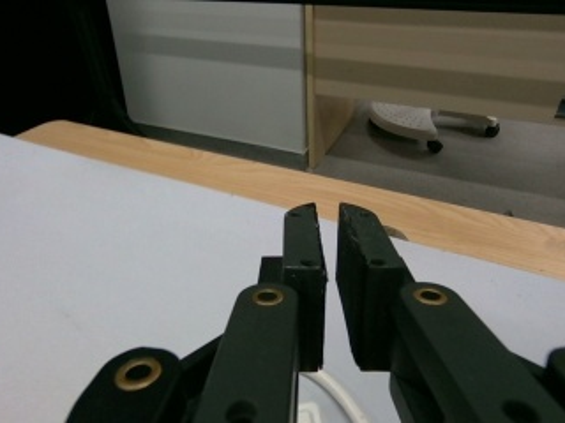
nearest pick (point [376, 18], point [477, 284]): point [477, 284]
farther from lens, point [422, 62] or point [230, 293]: point [422, 62]
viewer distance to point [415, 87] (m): 1.32
